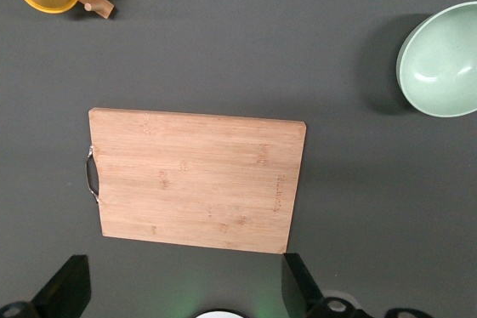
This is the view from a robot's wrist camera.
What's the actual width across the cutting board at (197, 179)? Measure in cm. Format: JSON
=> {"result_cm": 32.7}
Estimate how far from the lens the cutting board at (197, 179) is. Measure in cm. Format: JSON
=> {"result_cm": 53.3}
